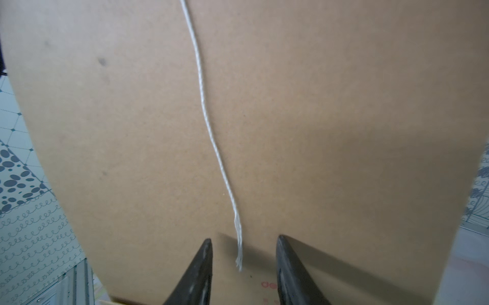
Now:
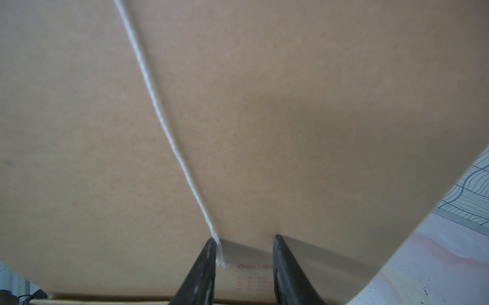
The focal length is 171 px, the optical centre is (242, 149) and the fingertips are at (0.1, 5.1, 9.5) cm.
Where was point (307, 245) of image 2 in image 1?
[317, 252]
